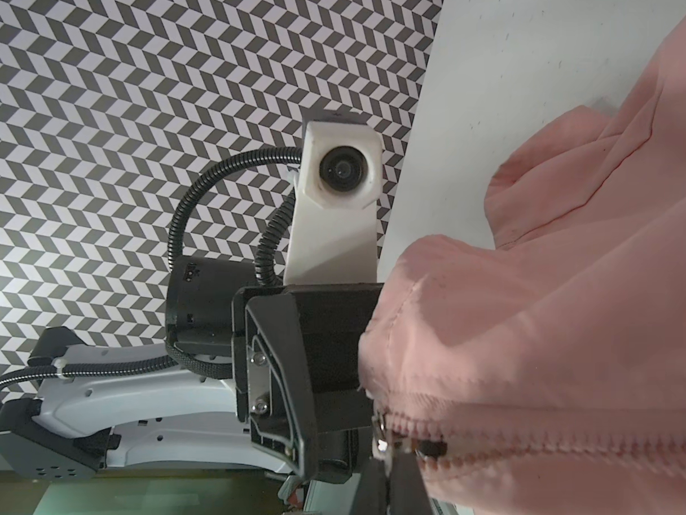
The spot at pixel (641, 57) further away than the spot at pixel (378, 107)?
A. No
B. Yes
A.
How far is the spot at pixel (167, 110) beyond the spot at pixel (519, 124) as seen from the camera?
A. 223 millimeters
B. 118 millimeters
A.
The spot at pixel (173, 162): more than 800 millimeters from the lens or not?
A. Yes
B. No
B.
how far apart the spot at pixel (641, 57) and the spot at pixel (221, 218)
A. 1199 millimeters
B. 613 millimeters
C. 314 millimeters
D. 2344 millimeters
B.
What is the depth value of the spot at pixel (91, 292)?
A. 1096 millimeters
B. 676 millimeters
B.
The spot at pixel (221, 218) — depth?
A. 693 millimeters
B. 1475 millimeters
A.
